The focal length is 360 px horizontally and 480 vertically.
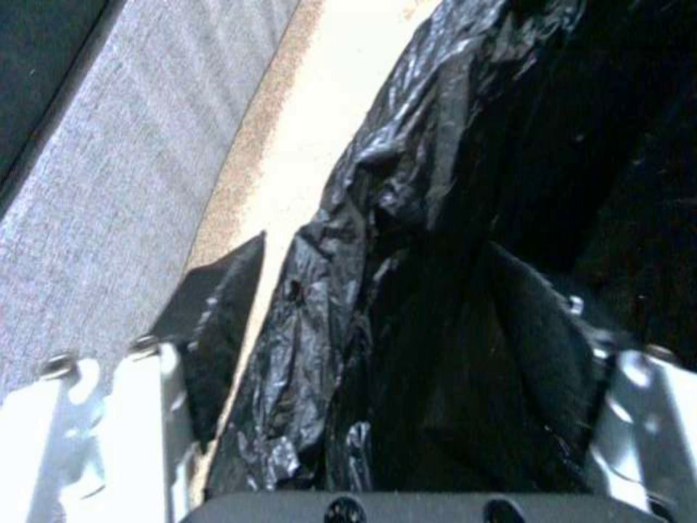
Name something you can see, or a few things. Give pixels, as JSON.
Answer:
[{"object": "black bag", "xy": [348, 290]}]

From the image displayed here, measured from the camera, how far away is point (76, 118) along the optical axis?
0.941 ft

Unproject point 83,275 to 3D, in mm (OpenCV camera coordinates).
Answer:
(-234, 11, 312)

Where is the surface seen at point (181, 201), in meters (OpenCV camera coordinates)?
(-0.194, -0.051, 0.414)

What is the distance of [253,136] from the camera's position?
489 mm

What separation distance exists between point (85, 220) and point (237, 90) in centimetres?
23.1

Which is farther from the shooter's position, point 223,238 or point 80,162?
point 223,238

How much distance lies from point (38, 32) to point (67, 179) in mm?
81

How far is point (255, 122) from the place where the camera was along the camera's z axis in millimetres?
496

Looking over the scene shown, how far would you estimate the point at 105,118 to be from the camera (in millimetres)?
310

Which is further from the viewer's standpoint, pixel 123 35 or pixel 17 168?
pixel 123 35

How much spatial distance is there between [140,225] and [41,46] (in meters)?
0.142

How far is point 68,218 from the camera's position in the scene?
29.2 cm

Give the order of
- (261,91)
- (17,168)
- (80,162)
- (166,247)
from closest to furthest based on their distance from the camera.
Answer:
(17,168), (80,162), (166,247), (261,91)

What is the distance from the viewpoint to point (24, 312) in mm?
270

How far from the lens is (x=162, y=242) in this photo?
399 mm

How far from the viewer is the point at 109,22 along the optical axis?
29.6cm

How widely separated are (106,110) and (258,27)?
0.779 feet
